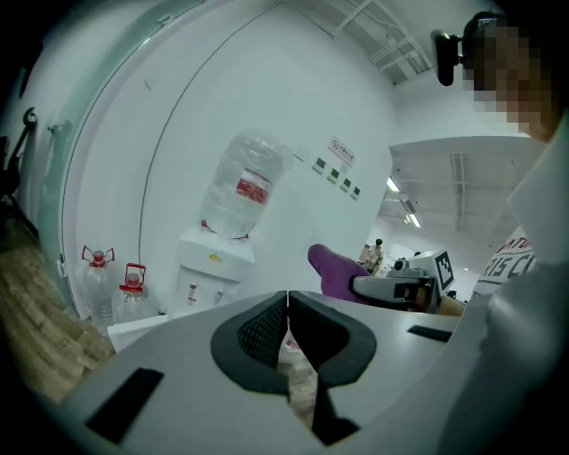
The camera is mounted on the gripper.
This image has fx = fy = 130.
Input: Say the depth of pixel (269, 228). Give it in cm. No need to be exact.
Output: 79 cm.
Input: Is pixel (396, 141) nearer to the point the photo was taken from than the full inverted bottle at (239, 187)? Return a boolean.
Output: False
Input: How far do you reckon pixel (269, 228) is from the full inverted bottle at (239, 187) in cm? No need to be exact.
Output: 38 cm.
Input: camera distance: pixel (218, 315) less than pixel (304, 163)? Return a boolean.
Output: True
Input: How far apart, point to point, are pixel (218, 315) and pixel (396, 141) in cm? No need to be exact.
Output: 178 cm.
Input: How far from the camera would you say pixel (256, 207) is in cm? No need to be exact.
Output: 53 cm.
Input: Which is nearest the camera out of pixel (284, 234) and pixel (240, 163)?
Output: Pixel (240, 163).
